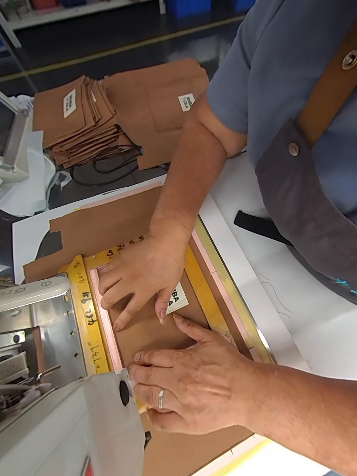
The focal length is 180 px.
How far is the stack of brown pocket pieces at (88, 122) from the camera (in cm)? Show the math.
Edges: (33, 129), (108, 100)
Actual size ≈ 19.0 cm
Apparent size = √((108 - 33)² + (129 - 100)²) = 80 px
Distance = focal length · actual size / apparent size = 180 · 19.0 / 80 = 42.8 cm
